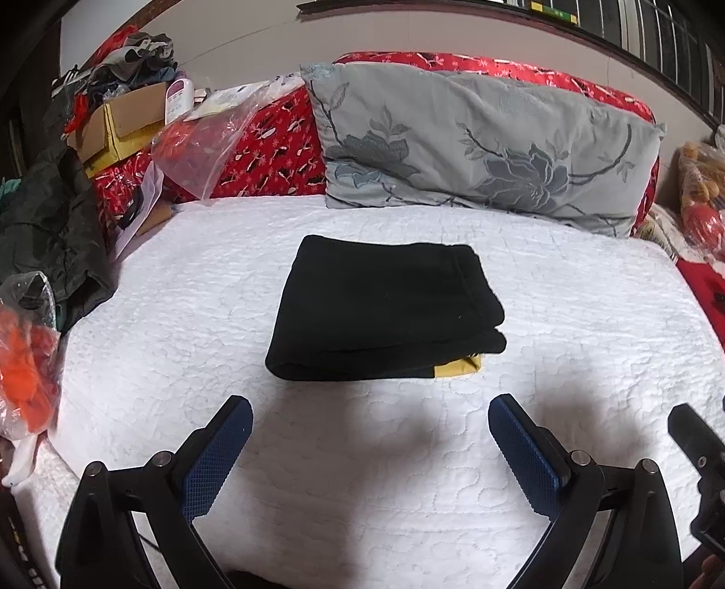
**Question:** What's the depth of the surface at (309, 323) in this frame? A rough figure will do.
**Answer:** ~23 centimeters

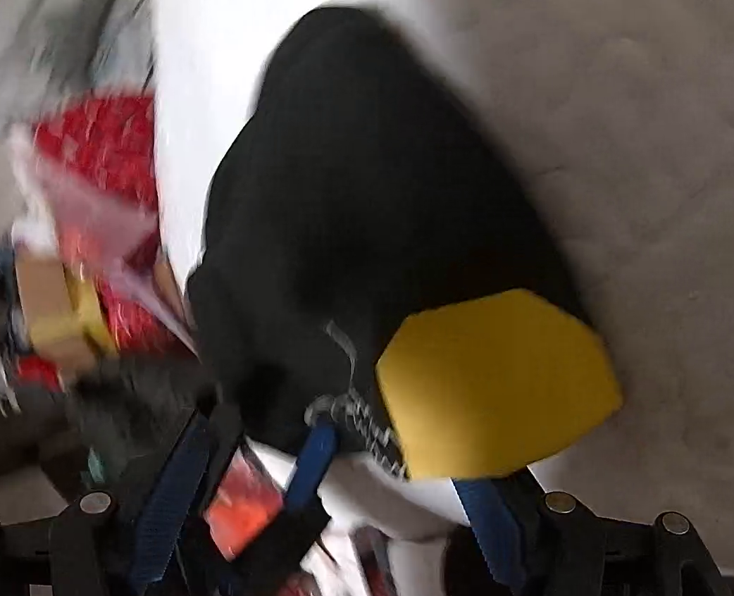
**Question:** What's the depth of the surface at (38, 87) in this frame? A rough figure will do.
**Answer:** ~32 centimeters

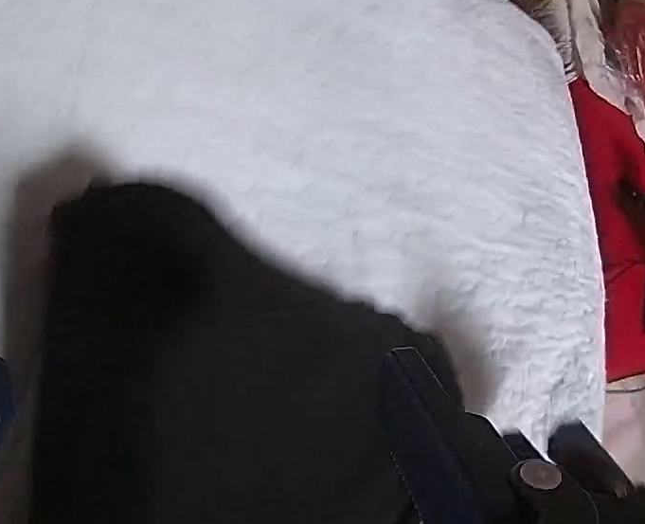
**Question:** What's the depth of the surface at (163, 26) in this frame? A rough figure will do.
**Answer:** ~20 centimeters

